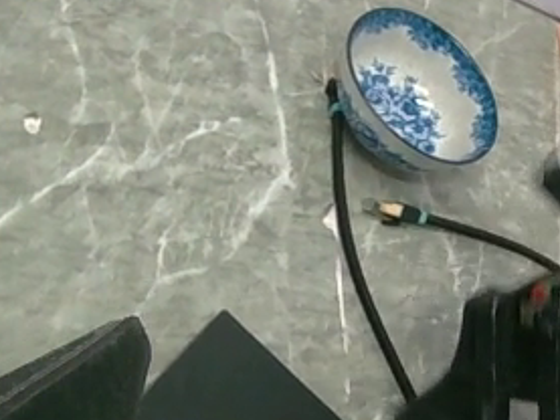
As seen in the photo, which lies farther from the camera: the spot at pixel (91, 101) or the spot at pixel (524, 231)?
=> The spot at pixel (524, 231).
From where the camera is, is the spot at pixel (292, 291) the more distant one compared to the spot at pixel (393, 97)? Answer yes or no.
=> No.
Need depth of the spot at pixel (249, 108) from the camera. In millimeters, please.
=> 501 mm.
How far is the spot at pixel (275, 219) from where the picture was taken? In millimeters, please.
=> 470 mm.
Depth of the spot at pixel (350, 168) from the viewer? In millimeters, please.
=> 517 mm.
